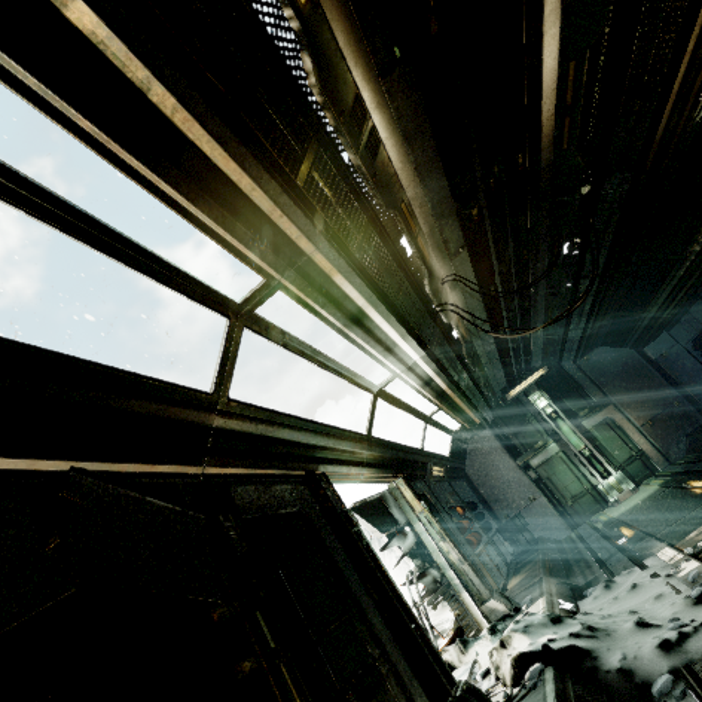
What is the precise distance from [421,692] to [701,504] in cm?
690

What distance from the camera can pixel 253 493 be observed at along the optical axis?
13.1 feet

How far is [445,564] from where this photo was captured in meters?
7.78

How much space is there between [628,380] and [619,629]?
12.4 metres

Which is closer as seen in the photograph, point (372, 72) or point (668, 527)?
point (372, 72)

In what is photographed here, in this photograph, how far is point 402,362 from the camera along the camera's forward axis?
6652 millimetres

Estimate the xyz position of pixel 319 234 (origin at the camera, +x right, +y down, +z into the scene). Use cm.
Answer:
(-24, -87, 353)

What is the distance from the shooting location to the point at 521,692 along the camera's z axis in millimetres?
4449

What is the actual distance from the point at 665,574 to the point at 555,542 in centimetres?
882

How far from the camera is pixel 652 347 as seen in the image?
50.6ft

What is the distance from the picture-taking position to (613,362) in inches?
619

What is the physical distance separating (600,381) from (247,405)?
14.8 m

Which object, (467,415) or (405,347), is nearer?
(405,347)

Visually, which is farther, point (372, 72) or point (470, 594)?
point (470, 594)

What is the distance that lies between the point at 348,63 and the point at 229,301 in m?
1.88

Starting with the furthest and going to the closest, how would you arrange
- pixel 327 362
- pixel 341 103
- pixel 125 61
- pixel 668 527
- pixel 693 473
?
pixel 693 473 → pixel 668 527 → pixel 327 362 → pixel 341 103 → pixel 125 61

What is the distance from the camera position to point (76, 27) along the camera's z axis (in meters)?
1.80

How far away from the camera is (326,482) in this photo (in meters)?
5.15

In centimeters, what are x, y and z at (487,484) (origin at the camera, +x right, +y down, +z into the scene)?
(460, 449, 1614)

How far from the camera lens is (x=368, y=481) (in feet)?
23.4

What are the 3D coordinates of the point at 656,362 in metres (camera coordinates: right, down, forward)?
(9.78, 0.34, 15.27)

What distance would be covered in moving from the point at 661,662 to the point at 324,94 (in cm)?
533

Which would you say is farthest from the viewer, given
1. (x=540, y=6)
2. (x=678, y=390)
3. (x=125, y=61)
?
(x=678, y=390)
